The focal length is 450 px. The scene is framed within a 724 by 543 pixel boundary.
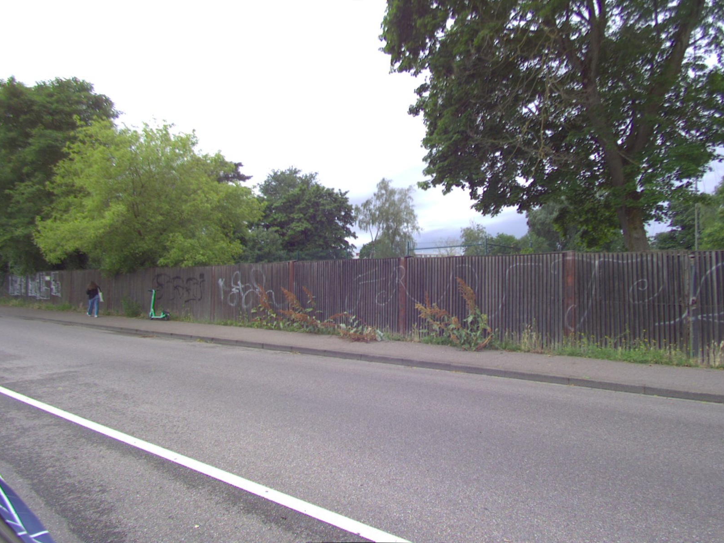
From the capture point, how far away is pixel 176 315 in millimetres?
17487

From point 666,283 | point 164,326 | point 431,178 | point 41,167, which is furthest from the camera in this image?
point 41,167

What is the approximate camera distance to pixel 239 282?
15.4 m

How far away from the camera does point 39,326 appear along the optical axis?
17.3 meters

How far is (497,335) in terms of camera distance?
959cm

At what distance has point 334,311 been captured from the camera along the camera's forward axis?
1288 cm

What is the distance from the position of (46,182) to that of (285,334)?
64.4 ft

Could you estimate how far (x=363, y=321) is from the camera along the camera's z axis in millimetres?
12307

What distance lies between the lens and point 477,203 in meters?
17.5

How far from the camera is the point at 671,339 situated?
27.1ft

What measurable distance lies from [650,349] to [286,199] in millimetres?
61312

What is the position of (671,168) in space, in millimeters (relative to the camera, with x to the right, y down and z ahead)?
(8808, -2860, 12865)

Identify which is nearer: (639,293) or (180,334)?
(639,293)

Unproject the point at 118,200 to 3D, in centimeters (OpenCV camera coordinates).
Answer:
(-921, -263, 1704)

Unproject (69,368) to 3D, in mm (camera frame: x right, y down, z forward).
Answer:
(-5253, 1692, 8099)

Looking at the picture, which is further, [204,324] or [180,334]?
[204,324]

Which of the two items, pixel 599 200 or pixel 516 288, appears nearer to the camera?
pixel 516 288

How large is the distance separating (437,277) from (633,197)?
10101 mm

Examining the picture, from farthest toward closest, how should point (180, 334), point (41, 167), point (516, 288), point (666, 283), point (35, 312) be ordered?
point (35, 312) → point (41, 167) → point (180, 334) → point (516, 288) → point (666, 283)

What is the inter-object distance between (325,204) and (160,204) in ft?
159

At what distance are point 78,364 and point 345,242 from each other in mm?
64061

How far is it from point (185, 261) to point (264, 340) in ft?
26.7

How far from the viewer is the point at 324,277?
13123 millimetres
